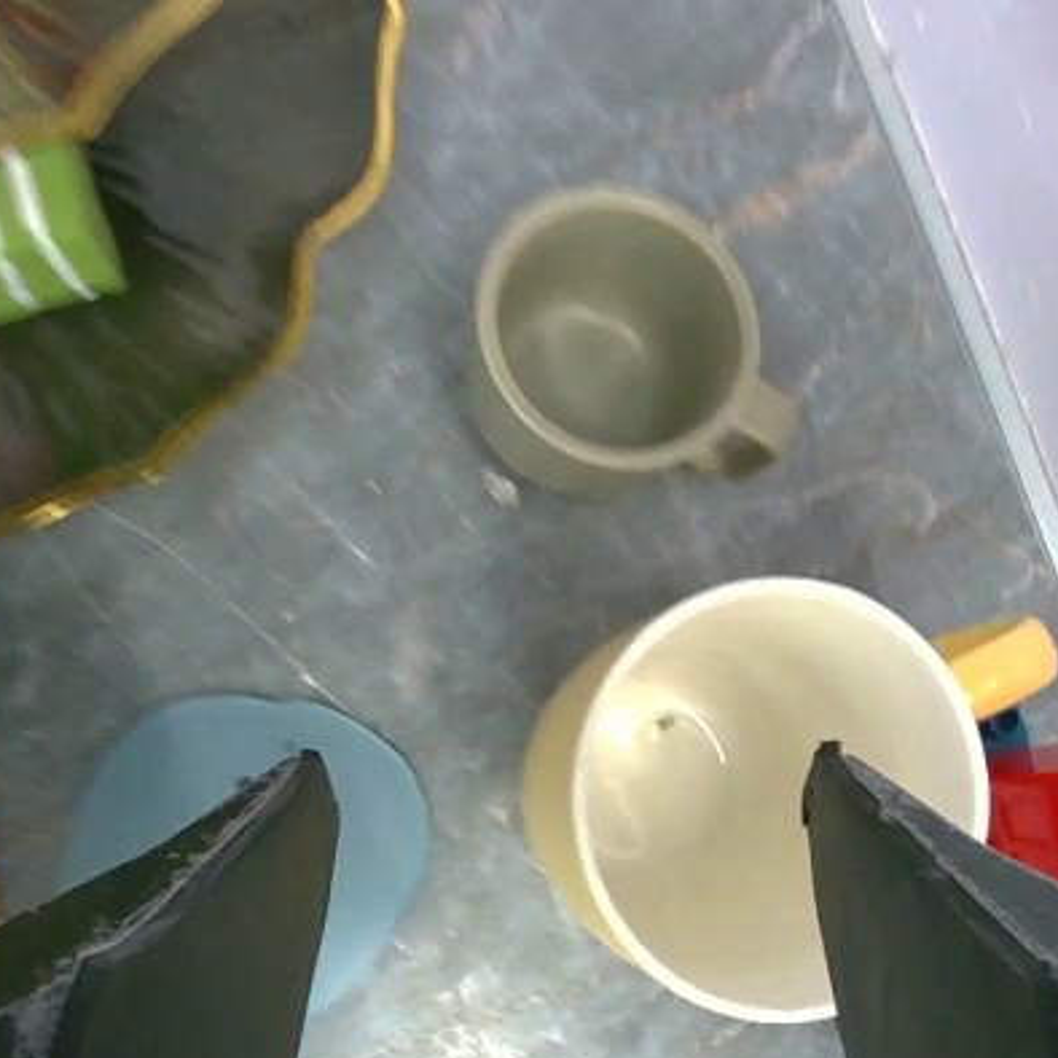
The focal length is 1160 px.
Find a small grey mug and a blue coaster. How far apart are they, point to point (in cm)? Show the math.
Small grey mug: at (624, 390), depth: about 31.2 cm
Blue coaster: at (213, 739), depth: about 28.5 cm
Offset in the image plane: about 13.7 cm
Depth offset = 31.2 - 28.5 = 2.7 cm
Distance = sqrt(offset in the image plane^2 + depth offset^2) = sqrt(13.7^2 + 2.7^2) = 14.0 cm
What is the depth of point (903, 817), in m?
0.117
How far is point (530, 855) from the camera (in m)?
0.301
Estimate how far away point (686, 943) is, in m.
0.245
